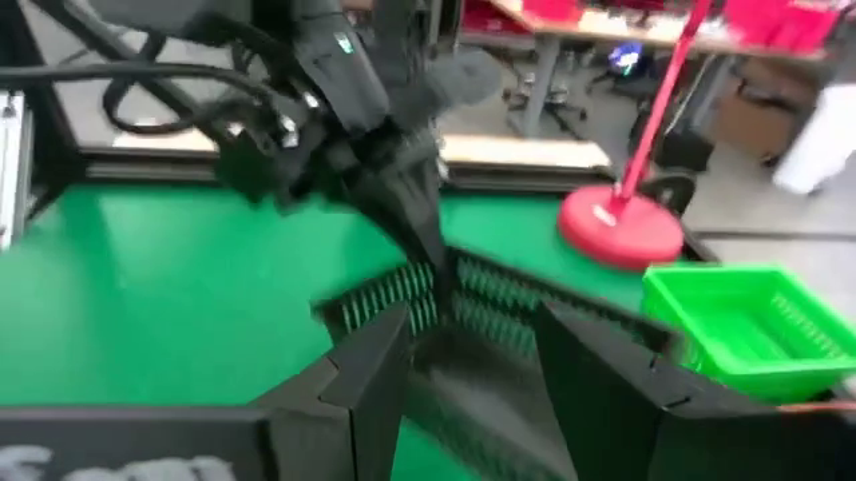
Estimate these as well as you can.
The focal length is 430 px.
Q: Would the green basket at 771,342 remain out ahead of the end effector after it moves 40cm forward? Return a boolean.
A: False
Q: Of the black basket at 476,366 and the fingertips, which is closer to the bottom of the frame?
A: The black basket at 476,366
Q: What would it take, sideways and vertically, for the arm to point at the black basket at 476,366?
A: Right 1.9cm and down 11.0cm
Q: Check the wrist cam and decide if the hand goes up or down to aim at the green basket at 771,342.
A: Down
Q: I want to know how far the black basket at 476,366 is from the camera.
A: 26.8cm
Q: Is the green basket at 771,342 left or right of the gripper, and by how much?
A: Right 30.8cm
